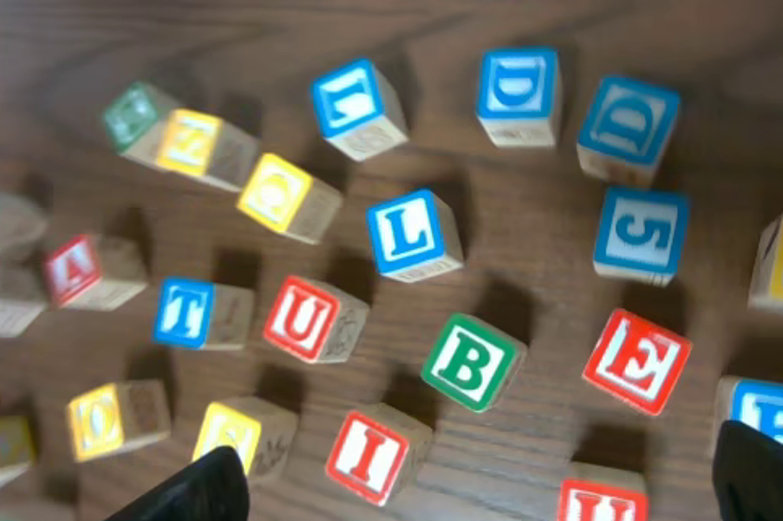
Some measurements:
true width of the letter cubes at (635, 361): 30 mm
